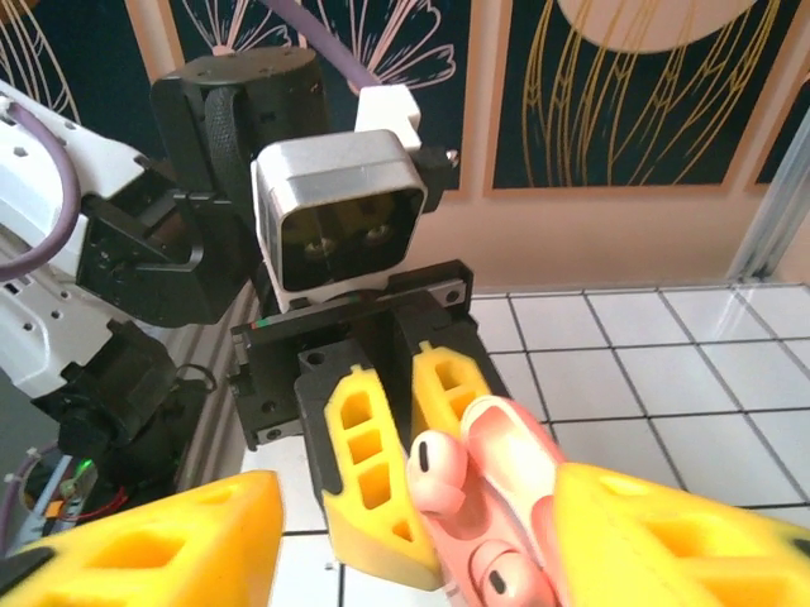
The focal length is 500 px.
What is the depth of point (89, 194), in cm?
23.9
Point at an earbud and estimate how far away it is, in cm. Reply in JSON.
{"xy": [437, 462], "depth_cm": 12.8}
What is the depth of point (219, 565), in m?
0.067
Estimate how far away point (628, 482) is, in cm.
7.9
